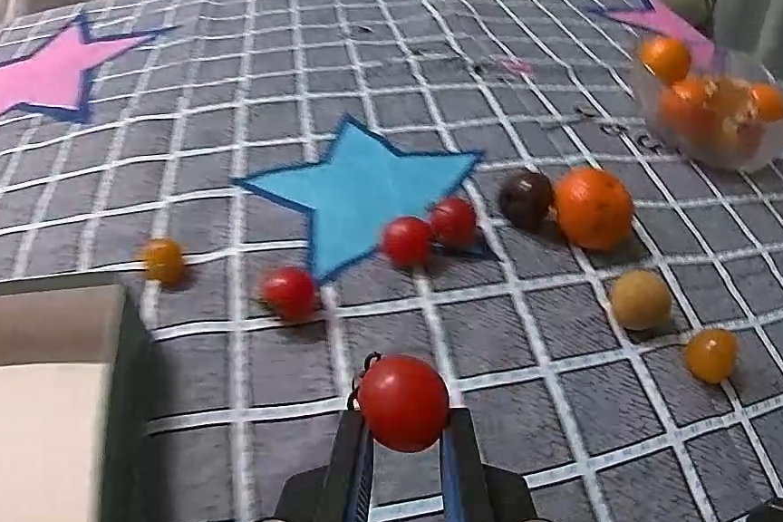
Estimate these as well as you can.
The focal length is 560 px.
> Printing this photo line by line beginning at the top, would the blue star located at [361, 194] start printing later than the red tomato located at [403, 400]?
no
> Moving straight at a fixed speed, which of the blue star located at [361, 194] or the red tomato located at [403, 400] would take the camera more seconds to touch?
the blue star
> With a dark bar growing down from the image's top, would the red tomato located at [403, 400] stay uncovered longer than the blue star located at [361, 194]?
yes
